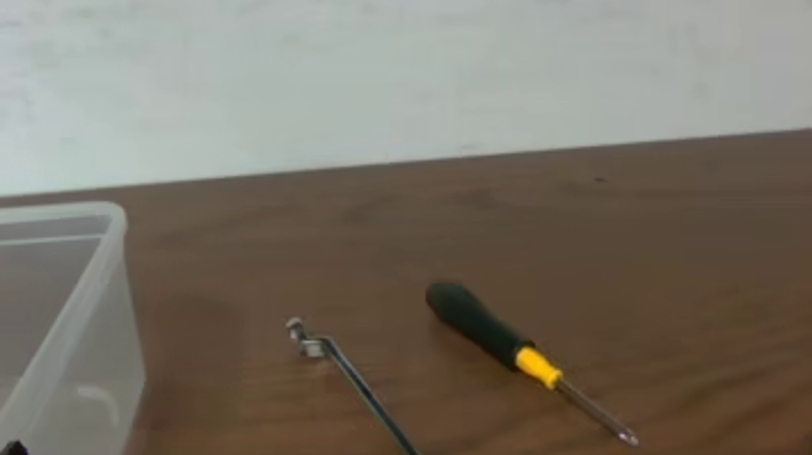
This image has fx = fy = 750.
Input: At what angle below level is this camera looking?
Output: About 28 deg
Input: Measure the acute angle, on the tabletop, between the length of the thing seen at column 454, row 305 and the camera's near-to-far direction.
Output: About 30 deg
